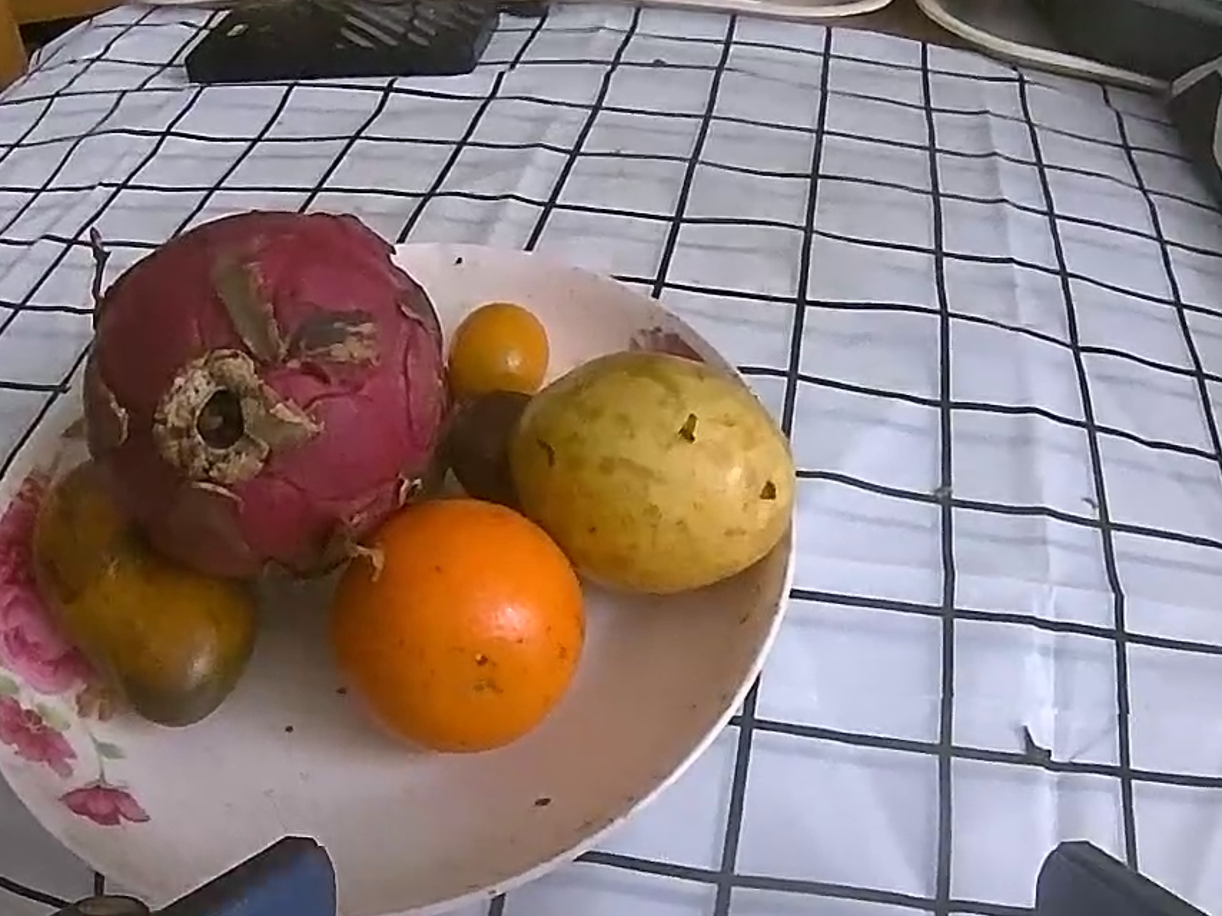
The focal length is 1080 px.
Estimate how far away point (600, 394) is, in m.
0.22
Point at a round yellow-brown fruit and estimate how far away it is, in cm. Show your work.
Location: (650, 463)
Endpoints: (566, 375), (746, 568)
Apparent span = sqrt((746 - 566)^2 + (568 - 375)^2) = 264 px
Physical span: about 5.5 cm
Depth = focal length * physical span / apparent span = 1080 * 5.5 / 264 = 22.5 cm
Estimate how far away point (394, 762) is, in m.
0.23
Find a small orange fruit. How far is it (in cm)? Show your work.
Location: (460, 610)
Endpoints: (372, 536), (548, 712)
Apparent span = sqrt((548 - 372)^2 + (712 - 536)^2) = 249 px
Physical span: about 4.9 cm
Depth = focal length * physical span / apparent span = 1080 * 4.9 / 249 = 21.3 cm
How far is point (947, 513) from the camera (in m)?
0.29
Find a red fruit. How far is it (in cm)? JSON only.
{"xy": [261, 384], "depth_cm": 17.4}
